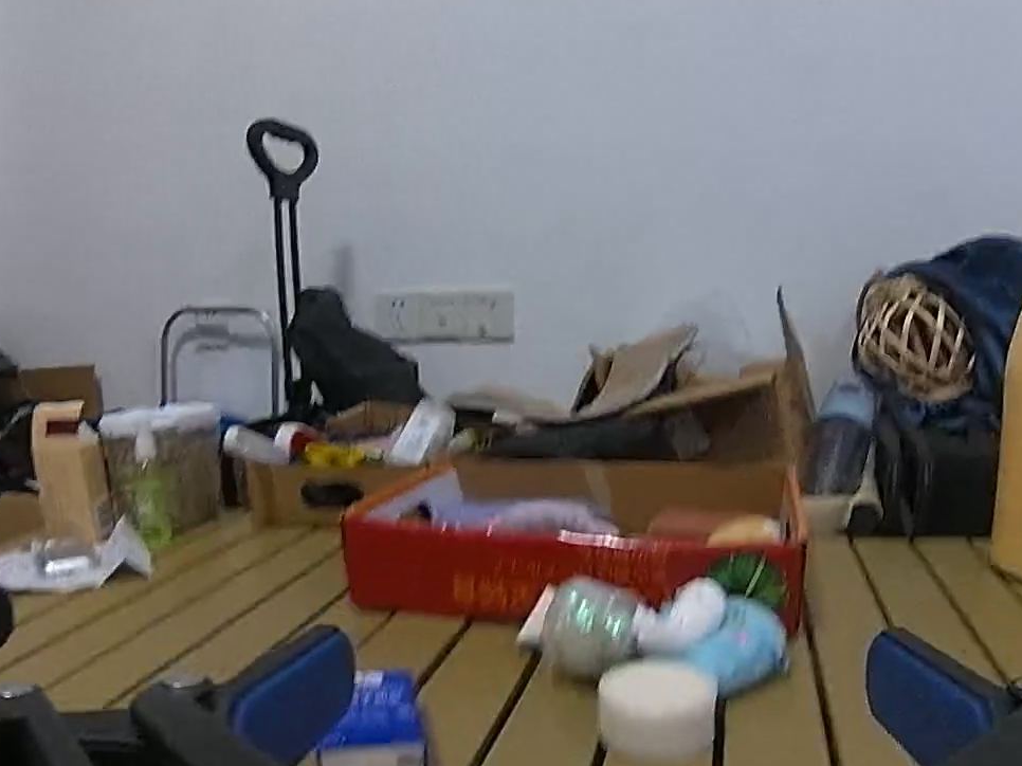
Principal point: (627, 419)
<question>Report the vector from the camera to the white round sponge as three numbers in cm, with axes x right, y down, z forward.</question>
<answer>(2.0, 12.3, 36.9)</answer>
